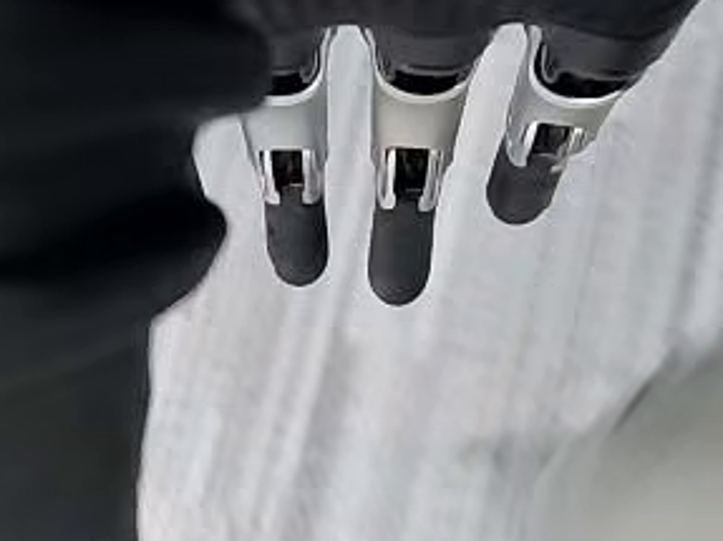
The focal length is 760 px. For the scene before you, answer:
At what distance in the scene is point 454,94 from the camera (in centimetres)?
13.8

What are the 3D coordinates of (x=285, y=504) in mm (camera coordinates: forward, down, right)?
(602, 190, -62)

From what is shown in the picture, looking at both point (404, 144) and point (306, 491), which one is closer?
point (404, 144)

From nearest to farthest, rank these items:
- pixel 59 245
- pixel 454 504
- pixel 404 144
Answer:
pixel 59 245, pixel 404 144, pixel 454 504

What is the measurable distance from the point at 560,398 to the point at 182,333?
13.32 inches

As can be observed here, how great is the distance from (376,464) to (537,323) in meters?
0.164

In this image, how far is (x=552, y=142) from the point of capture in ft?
0.512

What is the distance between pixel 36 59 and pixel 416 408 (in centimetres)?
54.9

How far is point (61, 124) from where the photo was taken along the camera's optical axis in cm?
4.7

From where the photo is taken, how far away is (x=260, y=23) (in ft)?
0.210

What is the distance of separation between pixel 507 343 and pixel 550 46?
450 mm

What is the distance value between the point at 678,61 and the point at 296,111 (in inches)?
19.78

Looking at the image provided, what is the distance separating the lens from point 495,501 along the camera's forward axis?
0.536 meters

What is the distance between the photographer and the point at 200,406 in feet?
2.152

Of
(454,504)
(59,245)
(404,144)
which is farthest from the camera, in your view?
(454,504)

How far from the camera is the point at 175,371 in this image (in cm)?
67.7

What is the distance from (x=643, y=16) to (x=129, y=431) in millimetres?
76

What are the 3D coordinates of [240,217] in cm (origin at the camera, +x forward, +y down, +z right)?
(68.3, -4.7, -10.9)

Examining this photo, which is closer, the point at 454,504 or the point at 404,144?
the point at 404,144

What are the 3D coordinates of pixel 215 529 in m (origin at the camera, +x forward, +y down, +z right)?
(0.623, 0.218, -0.123)

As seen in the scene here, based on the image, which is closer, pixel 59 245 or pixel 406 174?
pixel 59 245

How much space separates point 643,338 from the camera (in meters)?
0.522

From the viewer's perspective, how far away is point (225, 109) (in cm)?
6.2
